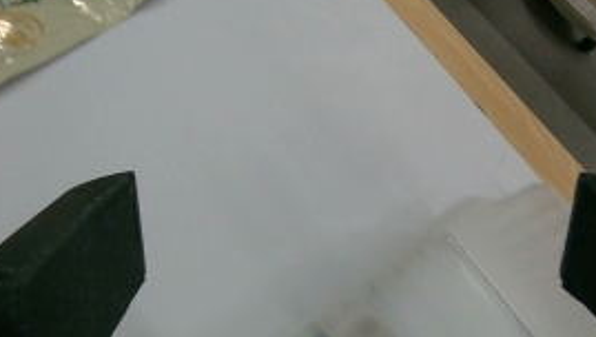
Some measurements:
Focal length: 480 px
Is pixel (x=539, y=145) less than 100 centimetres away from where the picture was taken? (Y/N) Y.
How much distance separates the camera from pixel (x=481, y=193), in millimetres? 401 millimetres.
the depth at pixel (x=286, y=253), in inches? 12.6 inches.
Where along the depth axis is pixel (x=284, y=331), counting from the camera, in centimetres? 29.6 centimetres.
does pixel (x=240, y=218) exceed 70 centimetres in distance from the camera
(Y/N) N.
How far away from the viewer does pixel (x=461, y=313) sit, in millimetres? 340 millimetres.
